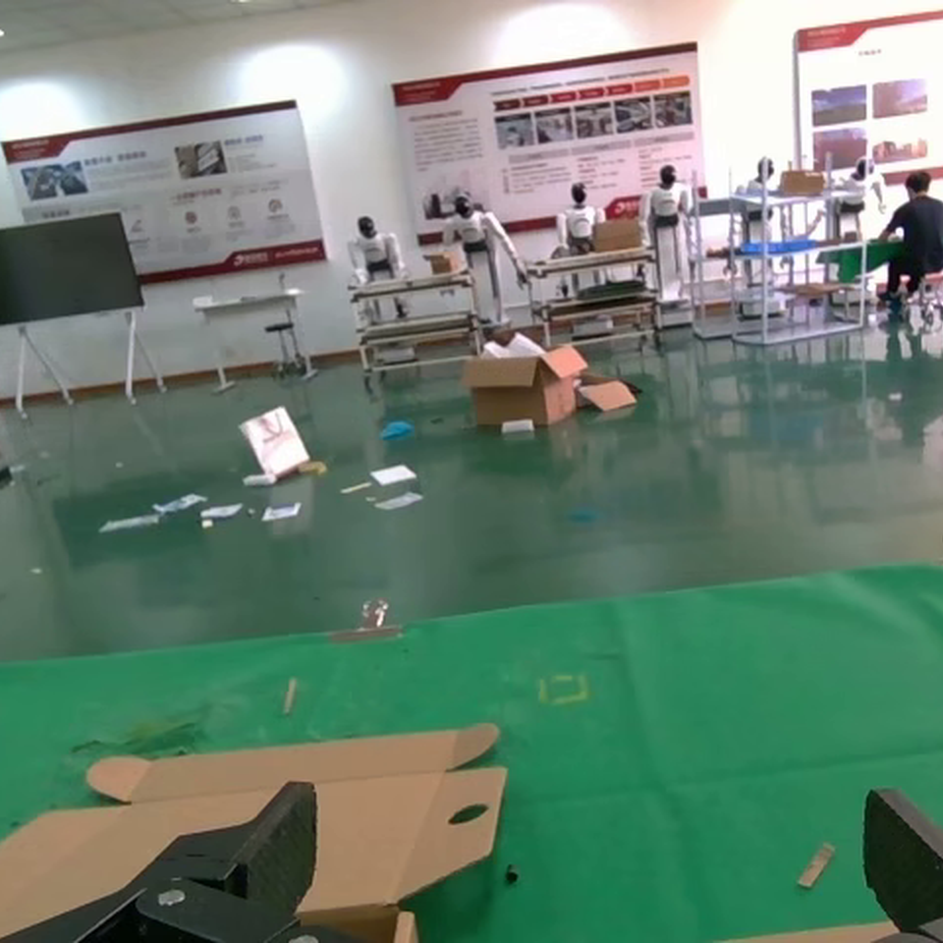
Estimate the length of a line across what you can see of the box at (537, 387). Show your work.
True size ≈ 58.8 cm
Endpoints: (472, 397), (573, 383)
Size in pixels = √((573 - 472)² + (397 - 383)²) = 102 px
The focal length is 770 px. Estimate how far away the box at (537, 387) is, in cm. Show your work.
Distance = focal length · true size / size in pixels = 770 · 58.8 / 102 = 443.9 cm
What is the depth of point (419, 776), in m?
0.534
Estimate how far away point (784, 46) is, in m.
6.195
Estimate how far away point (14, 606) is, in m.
2.996
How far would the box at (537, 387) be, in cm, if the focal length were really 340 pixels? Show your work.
Distance = focal length · true size / size in pixels = 340 · 58.8 / 102 = 196.0 cm
